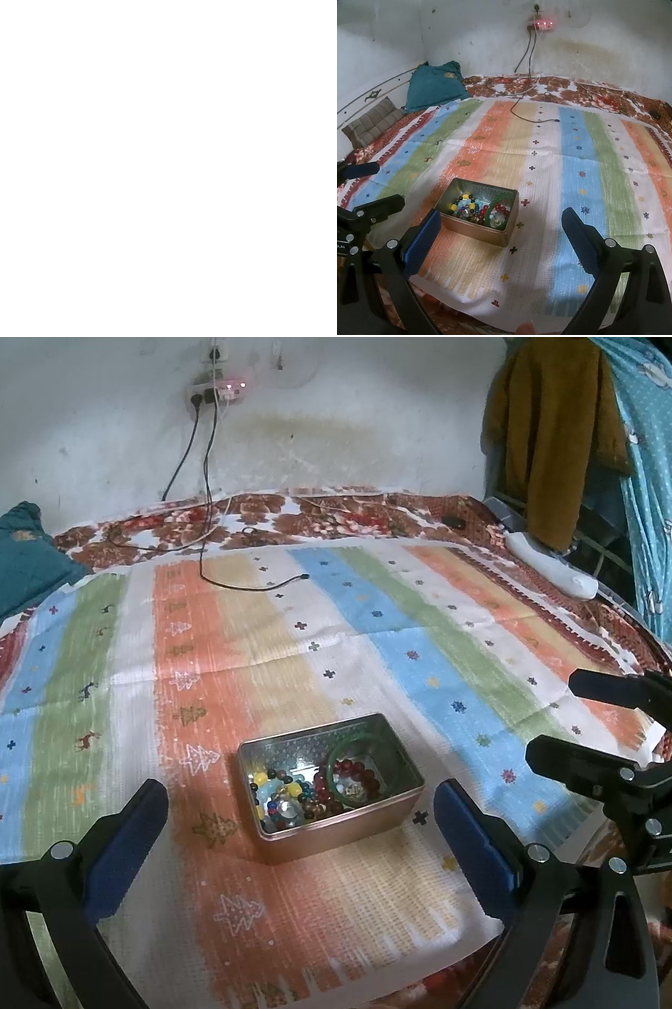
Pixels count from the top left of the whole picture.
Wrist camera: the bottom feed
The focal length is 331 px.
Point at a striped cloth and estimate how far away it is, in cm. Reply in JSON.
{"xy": [241, 639], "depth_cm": 49.0}
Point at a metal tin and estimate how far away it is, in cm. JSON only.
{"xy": [394, 810], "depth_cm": 25.6}
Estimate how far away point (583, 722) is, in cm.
38.9
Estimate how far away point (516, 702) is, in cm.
41.9
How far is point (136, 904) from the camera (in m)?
0.21
